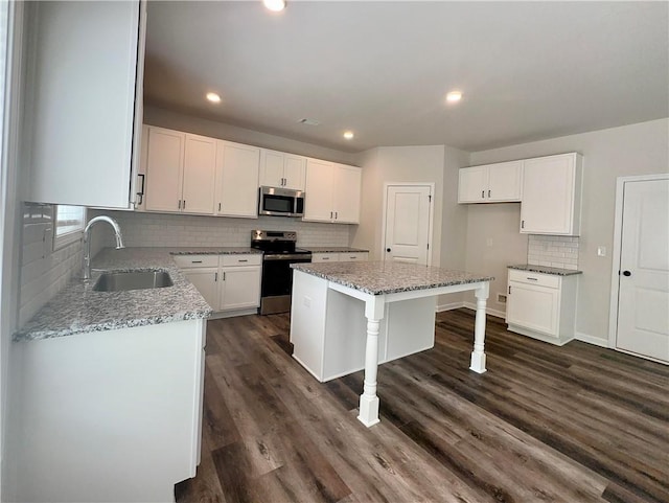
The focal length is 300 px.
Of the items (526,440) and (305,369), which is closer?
(526,440)

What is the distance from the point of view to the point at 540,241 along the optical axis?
13.7ft

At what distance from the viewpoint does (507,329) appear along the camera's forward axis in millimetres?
4043

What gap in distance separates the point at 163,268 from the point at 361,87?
7.81 ft

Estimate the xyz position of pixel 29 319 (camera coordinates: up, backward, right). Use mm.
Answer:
(-251, -1112, -1127)

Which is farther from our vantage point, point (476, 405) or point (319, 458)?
point (476, 405)

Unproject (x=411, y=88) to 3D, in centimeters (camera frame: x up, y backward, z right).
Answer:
(152, -281, 72)

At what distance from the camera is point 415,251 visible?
189 inches

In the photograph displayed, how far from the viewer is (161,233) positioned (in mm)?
3930

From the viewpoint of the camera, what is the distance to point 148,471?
1.26 metres

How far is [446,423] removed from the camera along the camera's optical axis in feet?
6.63

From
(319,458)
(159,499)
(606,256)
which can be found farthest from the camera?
(606,256)

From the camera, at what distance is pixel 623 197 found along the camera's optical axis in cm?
347

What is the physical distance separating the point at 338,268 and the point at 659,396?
2.88 meters

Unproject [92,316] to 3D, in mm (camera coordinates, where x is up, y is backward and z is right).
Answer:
(-257, -1193, -960)

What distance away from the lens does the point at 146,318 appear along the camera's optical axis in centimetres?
120

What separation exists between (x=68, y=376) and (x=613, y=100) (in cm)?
446

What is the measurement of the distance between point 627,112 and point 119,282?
4.98m

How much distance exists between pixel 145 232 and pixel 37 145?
3.06 meters

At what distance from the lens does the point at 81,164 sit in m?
1.14

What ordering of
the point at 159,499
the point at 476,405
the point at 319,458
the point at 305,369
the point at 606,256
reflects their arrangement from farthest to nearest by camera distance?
1. the point at 606,256
2. the point at 305,369
3. the point at 476,405
4. the point at 319,458
5. the point at 159,499

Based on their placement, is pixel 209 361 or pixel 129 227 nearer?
pixel 209 361

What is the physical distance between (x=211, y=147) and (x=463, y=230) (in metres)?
4.02
